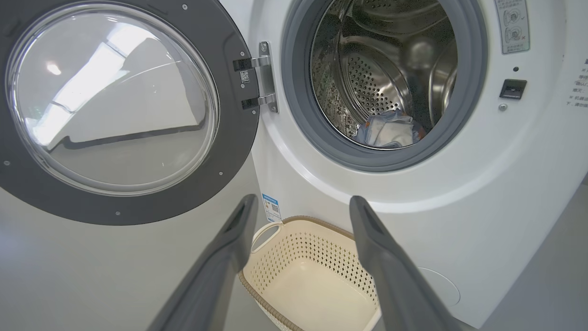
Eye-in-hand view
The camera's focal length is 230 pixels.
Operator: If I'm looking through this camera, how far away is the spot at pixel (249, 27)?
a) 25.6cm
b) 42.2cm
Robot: b) 42.2cm
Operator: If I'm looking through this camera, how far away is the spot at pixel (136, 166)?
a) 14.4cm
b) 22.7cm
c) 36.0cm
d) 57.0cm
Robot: c) 36.0cm
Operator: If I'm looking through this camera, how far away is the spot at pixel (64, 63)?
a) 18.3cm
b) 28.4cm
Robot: b) 28.4cm
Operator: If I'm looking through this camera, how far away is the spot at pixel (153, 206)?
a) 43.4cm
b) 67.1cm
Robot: a) 43.4cm
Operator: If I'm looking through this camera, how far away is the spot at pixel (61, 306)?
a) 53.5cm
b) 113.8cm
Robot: a) 53.5cm
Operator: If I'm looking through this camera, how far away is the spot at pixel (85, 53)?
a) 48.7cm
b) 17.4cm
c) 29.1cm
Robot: c) 29.1cm
